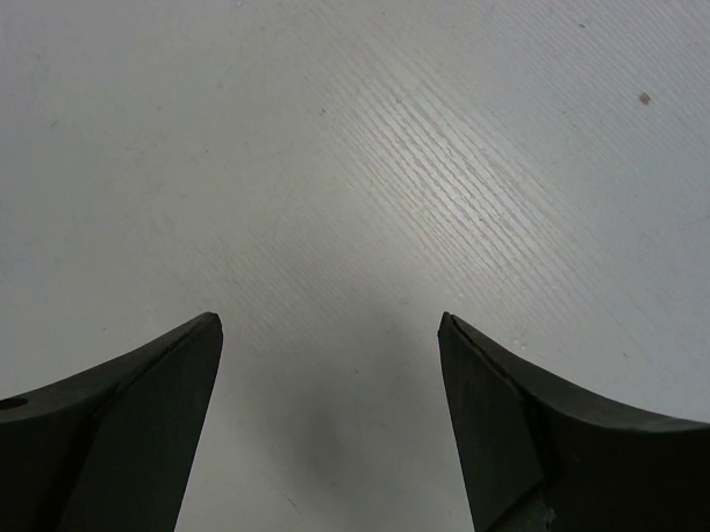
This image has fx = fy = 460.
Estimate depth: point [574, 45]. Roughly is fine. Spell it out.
Twenty-seven centimetres
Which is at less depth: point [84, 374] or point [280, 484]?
Point [84, 374]
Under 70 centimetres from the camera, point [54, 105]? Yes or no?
Yes
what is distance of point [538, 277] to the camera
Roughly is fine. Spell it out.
Twenty-seven centimetres
